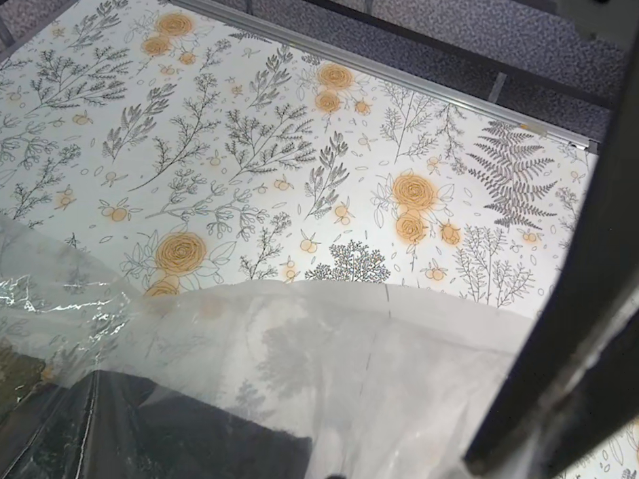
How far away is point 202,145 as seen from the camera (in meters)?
0.469

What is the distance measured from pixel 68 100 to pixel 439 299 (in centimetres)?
40.4

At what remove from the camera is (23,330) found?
14.43 inches

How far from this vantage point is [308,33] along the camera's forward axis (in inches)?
25.15

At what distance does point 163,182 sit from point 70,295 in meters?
0.118

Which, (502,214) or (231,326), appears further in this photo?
(502,214)

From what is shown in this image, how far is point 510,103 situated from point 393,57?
166 mm

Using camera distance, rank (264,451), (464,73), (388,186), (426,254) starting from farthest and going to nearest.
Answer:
(464,73)
(388,186)
(426,254)
(264,451)

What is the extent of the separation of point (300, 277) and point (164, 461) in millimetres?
157

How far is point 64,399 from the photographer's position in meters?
0.311

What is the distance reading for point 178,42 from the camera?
548 millimetres

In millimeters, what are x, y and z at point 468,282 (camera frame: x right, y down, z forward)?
(135, 36, 395)

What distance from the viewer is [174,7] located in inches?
22.82

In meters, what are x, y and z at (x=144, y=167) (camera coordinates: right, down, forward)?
(-0.156, -0.063, 0.451)

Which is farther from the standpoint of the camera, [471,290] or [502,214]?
[502,214]

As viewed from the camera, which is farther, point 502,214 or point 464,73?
point 464,73

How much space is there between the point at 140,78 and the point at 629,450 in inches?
22.03

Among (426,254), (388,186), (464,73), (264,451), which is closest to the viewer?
(264,451)

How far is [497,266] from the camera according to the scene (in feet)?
1.325

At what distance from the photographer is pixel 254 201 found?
0.436m

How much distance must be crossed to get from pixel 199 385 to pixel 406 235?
0.209m

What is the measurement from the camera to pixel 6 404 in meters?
0.304

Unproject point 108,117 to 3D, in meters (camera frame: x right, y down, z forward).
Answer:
(-0.200, -0.113, 0.483)
